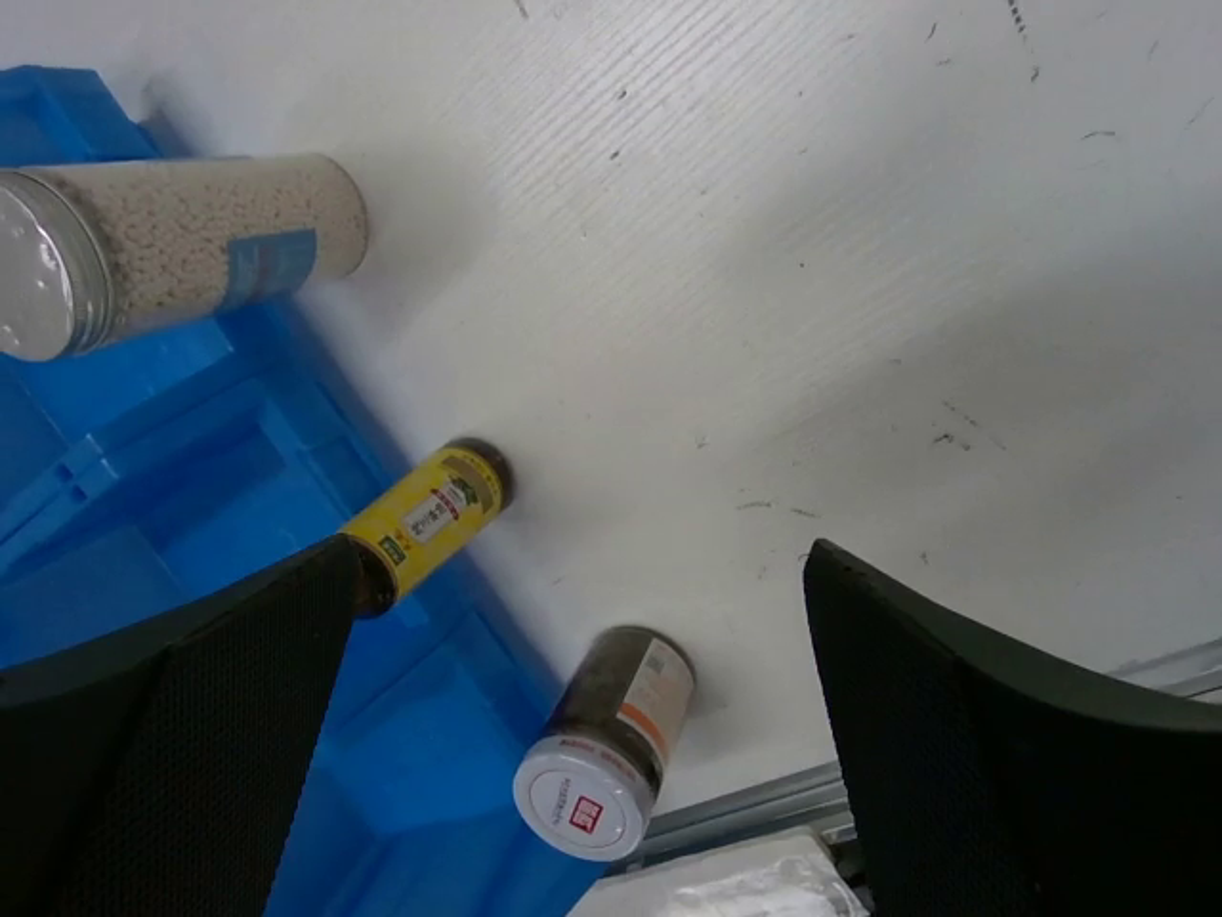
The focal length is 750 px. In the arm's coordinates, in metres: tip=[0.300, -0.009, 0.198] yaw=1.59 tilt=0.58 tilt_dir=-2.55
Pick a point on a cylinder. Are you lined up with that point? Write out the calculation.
Cylinder: at (182, 239)
Spot straight below the gripper: (749, 341)
Error right in the picture ≈ -0.180 m
Error up in the picture ≈ 0.044 m
Picture right, in the arm's axes = (cos(yaw), sin(yaw)) = (cos(1.59), sin(1.59)) = (-0.019, 1.000)
Picture up, in the arm's axes = (-sin(yaw), cos(yaw)) = (-1.000, -0.019)
Move = error right · picture right + error up · picture up = -0.180 · (-0.019, 1.000) + 0.044 · (-1.000, -0.019) = (-0.041, -0.181) m
New position = tip + move = (0.300, -0.009) + (-0.041, -0.181) = (0.259, -0.190) m
Length of the move = √((-0.041)² + (-0.181)²) = 0.186 m
Lined up (within 0.02 m)? 0.186 ≥ 0.02, so no
